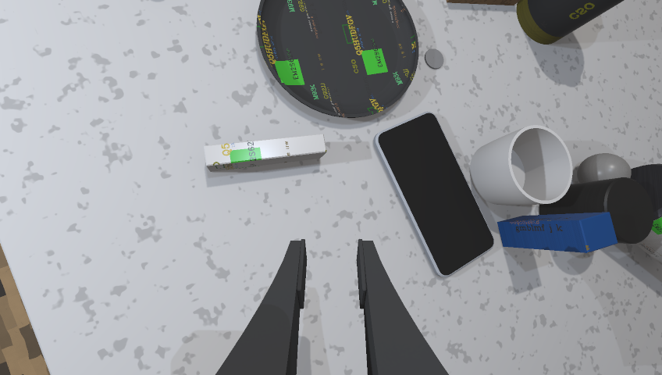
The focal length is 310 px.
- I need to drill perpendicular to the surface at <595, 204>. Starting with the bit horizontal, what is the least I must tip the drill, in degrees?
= 0
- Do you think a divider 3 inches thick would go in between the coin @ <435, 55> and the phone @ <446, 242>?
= No
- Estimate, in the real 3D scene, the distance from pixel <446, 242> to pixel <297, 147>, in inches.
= 6
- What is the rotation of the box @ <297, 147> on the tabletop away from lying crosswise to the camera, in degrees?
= 10
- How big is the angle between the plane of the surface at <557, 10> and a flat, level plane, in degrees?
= 90
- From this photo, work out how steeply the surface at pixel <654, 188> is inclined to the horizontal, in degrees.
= 90
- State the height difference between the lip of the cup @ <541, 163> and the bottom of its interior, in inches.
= 2
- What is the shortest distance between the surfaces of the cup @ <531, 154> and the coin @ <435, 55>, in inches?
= 4
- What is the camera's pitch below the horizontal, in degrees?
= 74
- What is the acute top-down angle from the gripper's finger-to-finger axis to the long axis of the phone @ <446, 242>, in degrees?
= 64
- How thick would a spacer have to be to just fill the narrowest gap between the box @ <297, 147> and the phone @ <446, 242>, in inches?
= 2
